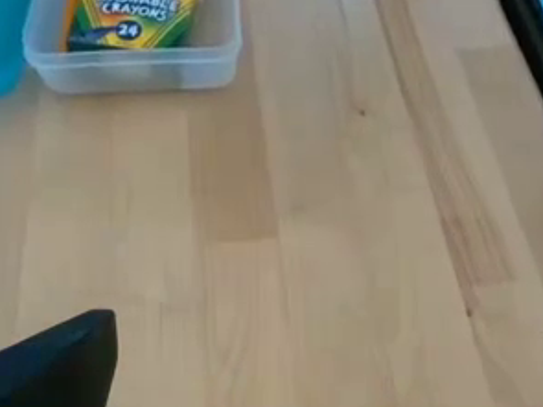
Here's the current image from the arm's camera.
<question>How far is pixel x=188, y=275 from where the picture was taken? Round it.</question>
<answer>Approximately 13 inches.</answer>
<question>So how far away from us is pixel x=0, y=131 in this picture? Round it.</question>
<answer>Approximately 15 inches.</answer>
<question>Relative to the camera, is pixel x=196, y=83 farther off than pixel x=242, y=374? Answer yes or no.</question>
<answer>Yes.</answer>
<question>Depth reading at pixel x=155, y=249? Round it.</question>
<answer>Approximately 13 inches.</answer>
